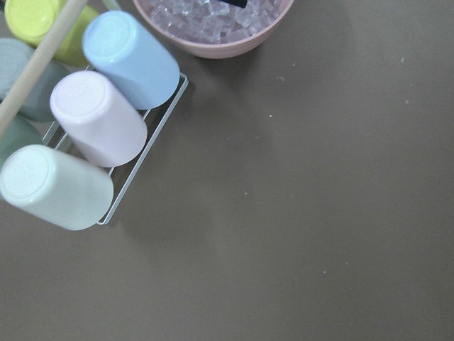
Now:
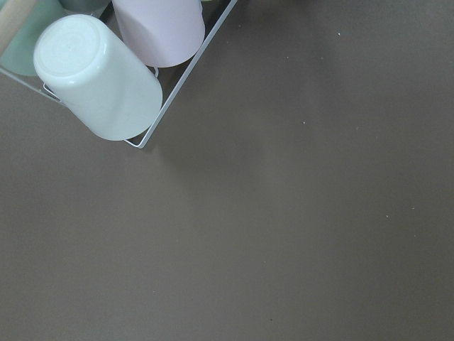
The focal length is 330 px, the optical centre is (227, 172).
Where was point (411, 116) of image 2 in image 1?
[337, 182]
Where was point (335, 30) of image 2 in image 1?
[266, 113]
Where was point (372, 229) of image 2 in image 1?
[310, 285]
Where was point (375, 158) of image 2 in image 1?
[309, 220]
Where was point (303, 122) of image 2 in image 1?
[245, 193]
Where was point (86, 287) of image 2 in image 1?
out of view
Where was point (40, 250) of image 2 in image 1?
[21, 322]
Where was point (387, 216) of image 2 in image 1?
[323, 271]
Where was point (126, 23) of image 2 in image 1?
[76, 141]
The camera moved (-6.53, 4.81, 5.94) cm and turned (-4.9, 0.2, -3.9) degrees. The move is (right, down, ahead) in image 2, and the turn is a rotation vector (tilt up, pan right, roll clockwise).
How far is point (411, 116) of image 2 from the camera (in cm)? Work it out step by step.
In image 1: (337, 182)
Lens distortion: small
Without the rotation = (337, 182) rotated by (4.9, -0.2, 3.9) degrees = (336, 161)
Disparity in x = 336 - 411 = -75 px
Pixels from centre = 336 - 227 = 109 px
Depth = (focal length · move right - pixels from centre · move ahead) / disparity = (330 · (-6.53) - 109 · 5.94) / (-75) = (-2154.9 - 647.46) / (-75) = -2802.36 / (-75) = 37.4 cm
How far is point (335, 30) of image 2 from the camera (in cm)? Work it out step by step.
In image 1: (266, 113)
Lens distortion: small
Without the rotation = (266, 113) rotated by (4.9, -0.2, 3.9) degrees = (271, 86)
Disparity in x = 271 - 335 = -64 px
Pixels from centre = 271 - 227 = 44 px
Depth = (focal length · move right - pixels from centre · move ahead) / disparity = (330 · (-6.53) - 44 · 5.94) / (-64) = (-2154.9 - 261.36) / (-64) = -2416.26 / (-64) = 37.8 cm
